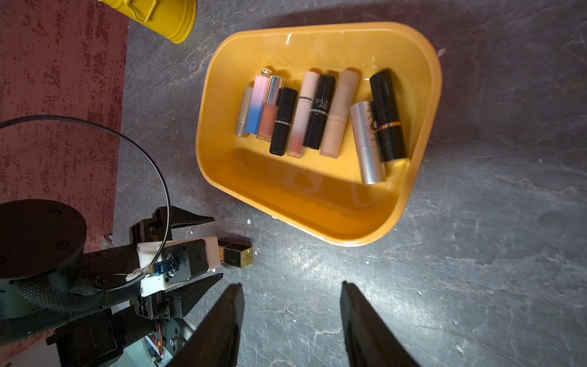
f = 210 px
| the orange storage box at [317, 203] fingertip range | 155 mm |
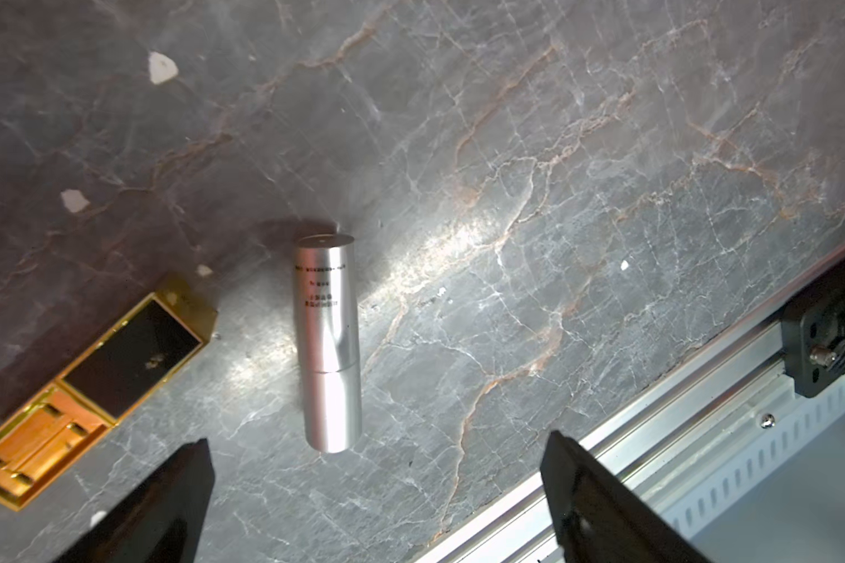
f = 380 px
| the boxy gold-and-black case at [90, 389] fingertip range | 90 mm |
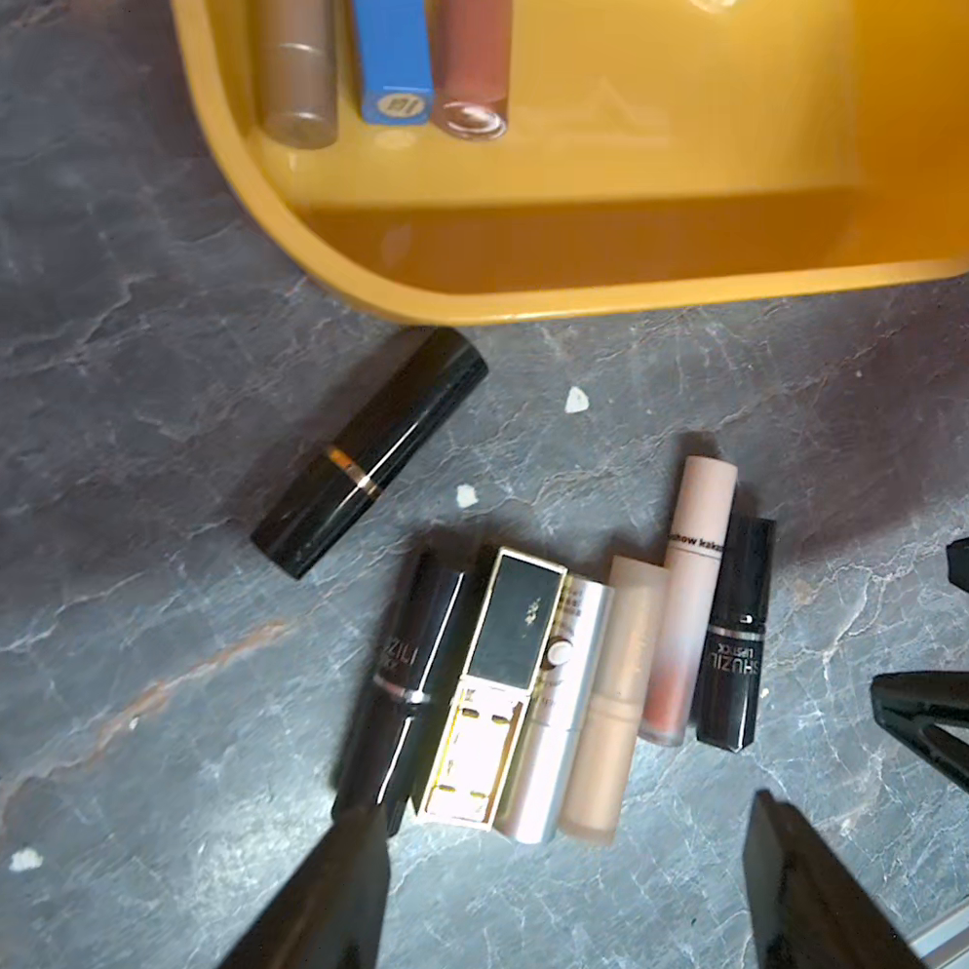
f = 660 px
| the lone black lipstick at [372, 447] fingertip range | 118 mm |
